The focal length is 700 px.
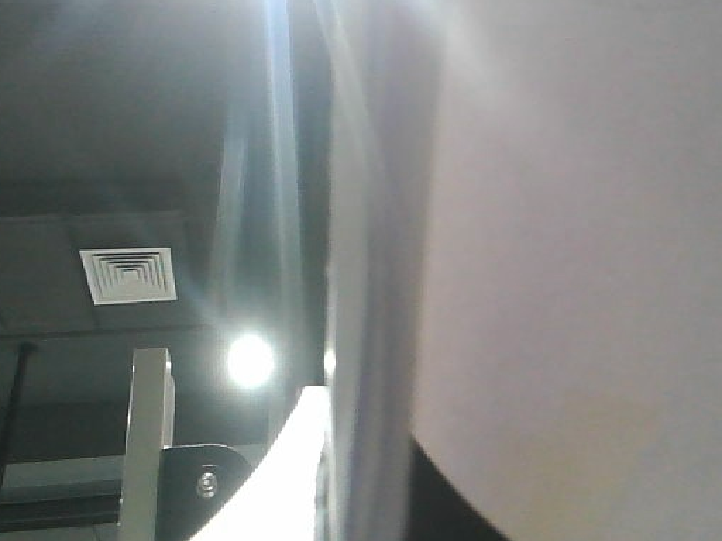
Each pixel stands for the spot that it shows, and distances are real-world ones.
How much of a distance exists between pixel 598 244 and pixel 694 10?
3.0cm

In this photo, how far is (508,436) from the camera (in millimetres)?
101

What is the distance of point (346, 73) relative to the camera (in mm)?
67

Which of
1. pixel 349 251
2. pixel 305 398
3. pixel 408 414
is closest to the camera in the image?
pixel 349 251

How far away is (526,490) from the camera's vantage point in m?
0.101

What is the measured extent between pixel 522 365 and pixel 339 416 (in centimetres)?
2.8

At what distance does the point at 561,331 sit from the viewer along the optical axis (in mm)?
96

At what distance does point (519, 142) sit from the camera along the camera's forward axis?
92 millimetres

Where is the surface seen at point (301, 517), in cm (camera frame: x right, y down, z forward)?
(-0.7, 2.7, 7.7)

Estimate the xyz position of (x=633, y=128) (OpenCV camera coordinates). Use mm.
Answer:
(35, -18, 90)

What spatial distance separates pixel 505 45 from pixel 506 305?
0.115ft

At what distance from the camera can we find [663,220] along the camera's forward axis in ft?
0.293

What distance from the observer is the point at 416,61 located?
8.2 cm

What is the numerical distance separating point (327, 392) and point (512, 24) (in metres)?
0.061

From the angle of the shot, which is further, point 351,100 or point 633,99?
point 633,99

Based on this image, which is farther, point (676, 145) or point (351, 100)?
point (676, 145)

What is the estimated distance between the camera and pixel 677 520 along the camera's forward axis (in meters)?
0.101
